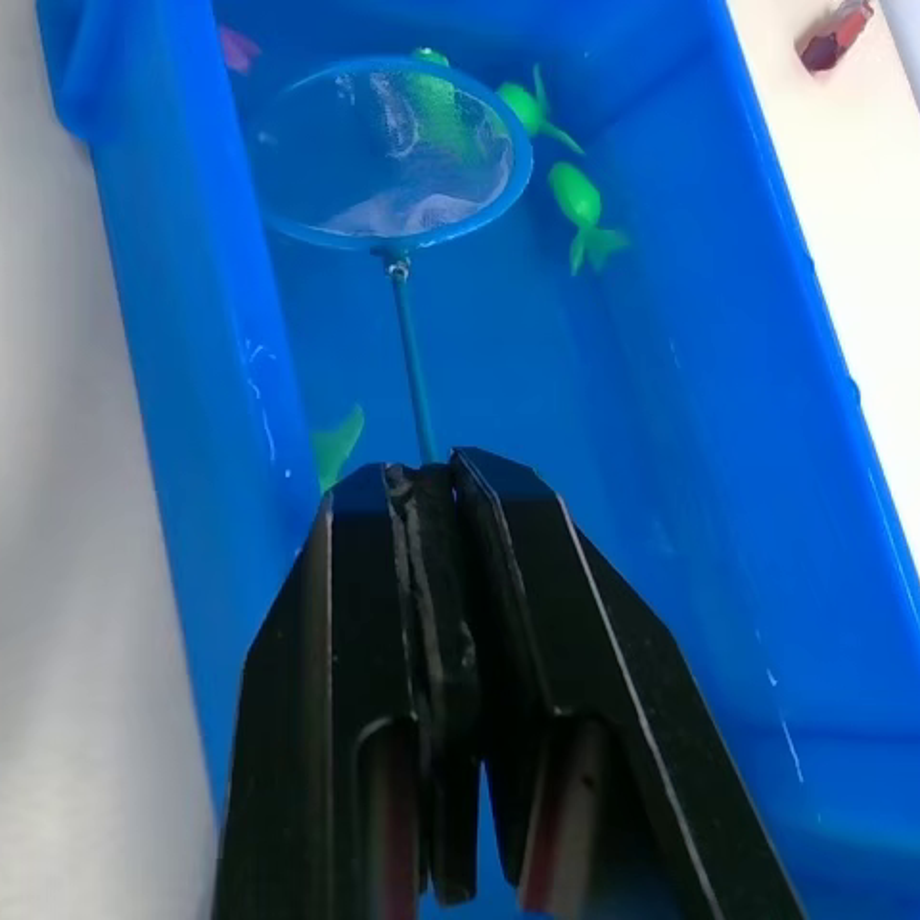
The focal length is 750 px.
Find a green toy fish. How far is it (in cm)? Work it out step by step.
Pixel: (575, 196)
Edge pixels: (577, 169), (602, 267)
Size in pixels = √((602 - 577)² + (267 - 169)²) = 101 px
Physical size ≈ 3.5 cm
Depth = focal length × physical size / size in pixels = 750 × 3.5 / 101 = 26.0 cm
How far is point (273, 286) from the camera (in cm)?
12.3
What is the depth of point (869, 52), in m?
0.460
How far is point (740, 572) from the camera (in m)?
0.233
